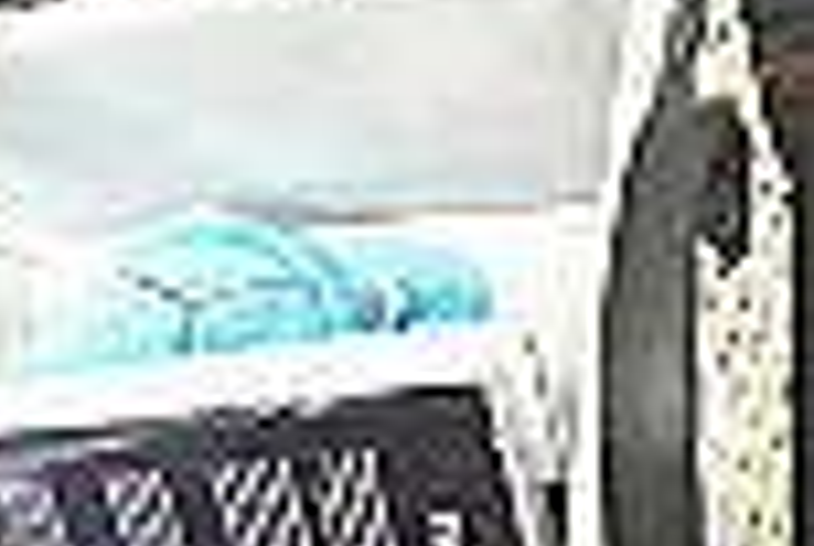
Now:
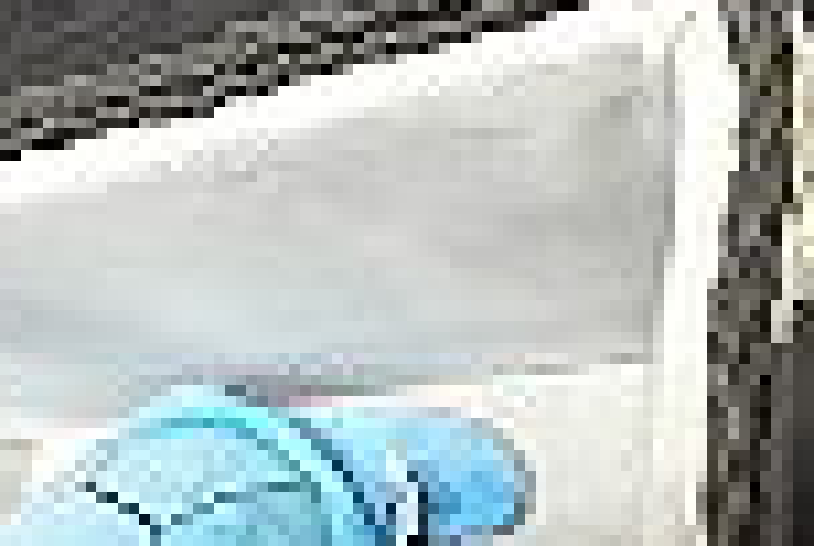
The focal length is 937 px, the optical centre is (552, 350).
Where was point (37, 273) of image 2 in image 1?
[79, 139]
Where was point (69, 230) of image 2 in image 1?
[116, 102]
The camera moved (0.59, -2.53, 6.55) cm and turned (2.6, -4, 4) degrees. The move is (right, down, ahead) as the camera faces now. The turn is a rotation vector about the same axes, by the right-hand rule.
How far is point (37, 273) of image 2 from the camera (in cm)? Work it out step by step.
In image 1: (79, 139)
Lens distortion: small
With the camera's turn undone = (79, 139) rotated by (-2.6, 4, -4) degrees = (150, 219)
Disparity in x = 150 − 37 = 113 px
Pixels from centre = 150 − 552 = -402 px
Depth = (focal length × move right − pixels from centre × move ahead) / disparity = (937 × 0.59 − (-402) × 6.55) / 113 = (552.83 − (-2633.1)) / 113 = 3185.93 / 113 = 28.2 cm
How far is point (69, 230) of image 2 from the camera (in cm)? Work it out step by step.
In image 1: (116, 102)
Lens distortion: small
With the camera's turn undone = (116, 102) rotated by (-2.6, 4, -4) degrees = (183, 181)
Disparity in x = 183 − 69 = 114 px
Pixels from centre = 183 − 552 = -369 px
Depth = (focal length × move right − pixels from centre × move ahead) / disparity = (937 × 0.59 − (-369) × 6.55) / 114 = (552.83 − (-2416.95)) / 114 = 2969.78 / 114 = 26.1 cm
